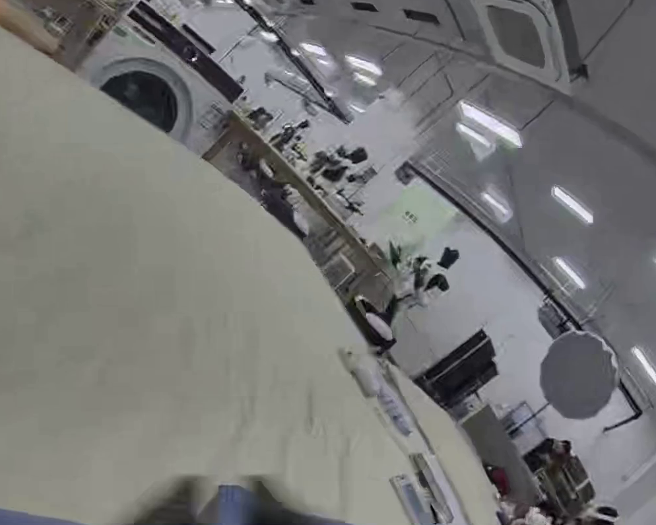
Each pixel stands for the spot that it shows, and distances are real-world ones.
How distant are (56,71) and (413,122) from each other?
7342mm

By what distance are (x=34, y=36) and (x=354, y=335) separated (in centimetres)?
173.6

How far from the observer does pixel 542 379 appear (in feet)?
11.043

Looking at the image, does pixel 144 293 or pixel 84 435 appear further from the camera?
pixel 144 293

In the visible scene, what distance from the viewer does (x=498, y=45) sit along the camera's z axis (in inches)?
133.65

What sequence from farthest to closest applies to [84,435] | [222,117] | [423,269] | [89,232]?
[423,269] → [222,117] → [89,232] → [84,435]

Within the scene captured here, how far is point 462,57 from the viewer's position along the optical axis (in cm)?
590.9

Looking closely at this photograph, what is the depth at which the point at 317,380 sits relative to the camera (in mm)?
577

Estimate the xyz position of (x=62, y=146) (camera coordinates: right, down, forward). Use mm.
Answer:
(-337, -169, 400)

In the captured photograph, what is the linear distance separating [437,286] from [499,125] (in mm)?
2682

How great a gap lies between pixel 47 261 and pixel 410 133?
25.373ft

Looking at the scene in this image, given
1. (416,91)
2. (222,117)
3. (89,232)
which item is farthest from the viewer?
(416,91)

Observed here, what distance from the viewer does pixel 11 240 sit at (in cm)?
22.0

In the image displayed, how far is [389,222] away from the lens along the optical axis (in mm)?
5845

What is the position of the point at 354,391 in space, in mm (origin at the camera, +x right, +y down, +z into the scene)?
(57, 243, 696)

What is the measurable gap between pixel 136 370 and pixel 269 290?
0.439 m

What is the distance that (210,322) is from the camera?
41.6cm

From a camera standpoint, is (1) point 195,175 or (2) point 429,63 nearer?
(1) point 195,175

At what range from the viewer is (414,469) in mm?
679

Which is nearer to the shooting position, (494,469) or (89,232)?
(89,232)

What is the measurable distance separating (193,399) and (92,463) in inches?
5.13

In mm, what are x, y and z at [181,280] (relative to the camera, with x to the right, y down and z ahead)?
(-176, 20, 429)

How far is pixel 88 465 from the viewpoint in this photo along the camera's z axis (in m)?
0.163
